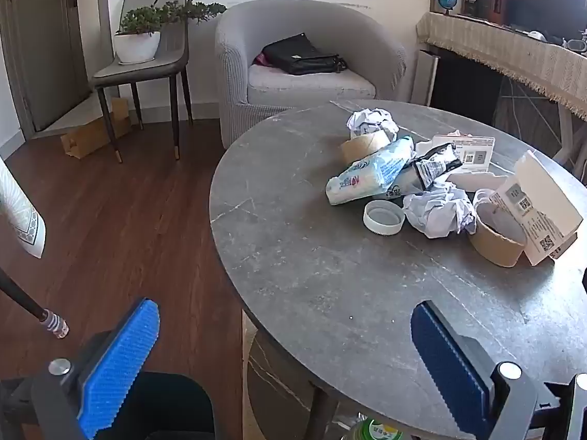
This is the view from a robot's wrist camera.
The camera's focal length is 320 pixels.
**Question:** Suppose a sound pulse were emitted from the camera. Which would it hit later, the potted plant or the bottle at (367, 439)?
(A) the bottle
(B) the potted plant
**Answer:** (B) the potted plant

**Question:** Which way would a fan aimed from the white lid at the potted plant push the air, right or left as seen by the camera?
(A) right
(B) left
**Answer:** (B) left

**Question:** If a spotlight sweeping sideways lit the potted plant first and then the bottle at (367, 439), which way was it moving, right or left?
(A) right
(B) left
**Answer:** (A) right

